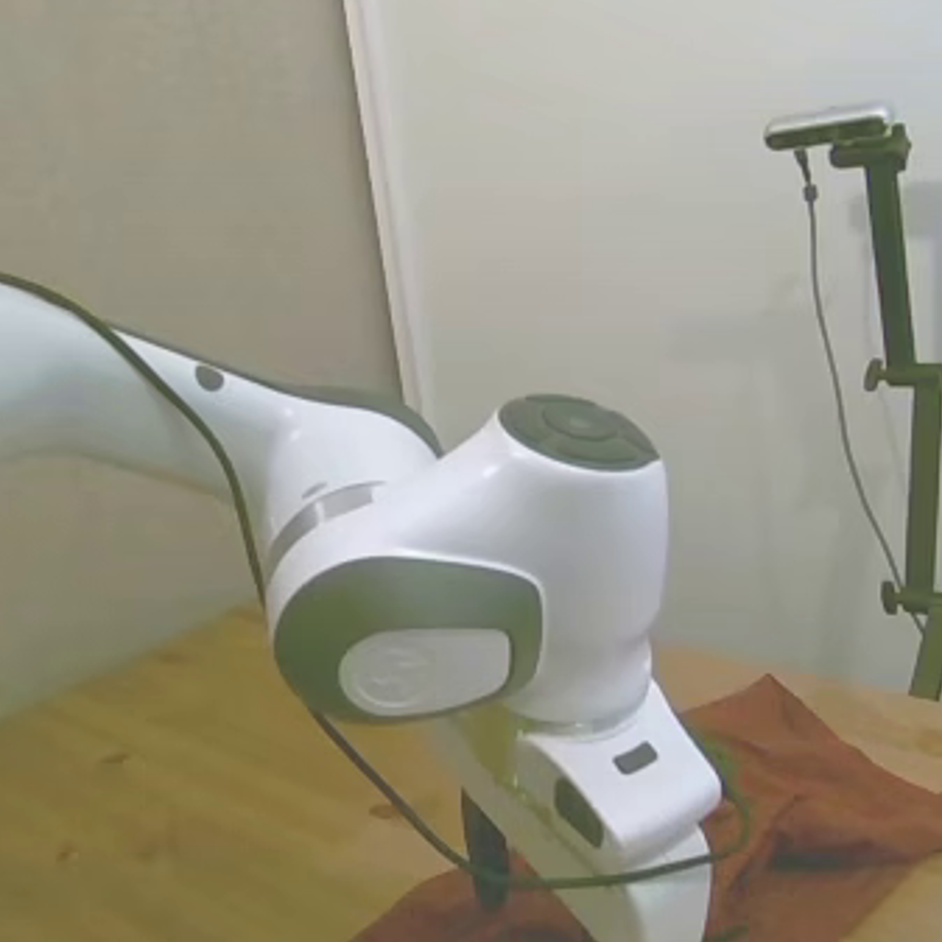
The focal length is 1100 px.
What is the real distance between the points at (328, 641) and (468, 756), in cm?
20.0
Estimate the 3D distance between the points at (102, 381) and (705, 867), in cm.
34.2
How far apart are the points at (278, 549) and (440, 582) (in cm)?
7.9
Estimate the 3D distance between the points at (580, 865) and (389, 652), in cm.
17.2
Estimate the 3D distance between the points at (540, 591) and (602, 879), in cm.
15.9
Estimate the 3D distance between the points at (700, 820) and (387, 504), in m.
0.20
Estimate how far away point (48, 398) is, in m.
0.44
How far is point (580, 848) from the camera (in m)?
0.53
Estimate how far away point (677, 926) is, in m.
0.49
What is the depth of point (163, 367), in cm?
48.6
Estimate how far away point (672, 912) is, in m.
0.49
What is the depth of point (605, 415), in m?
0.47
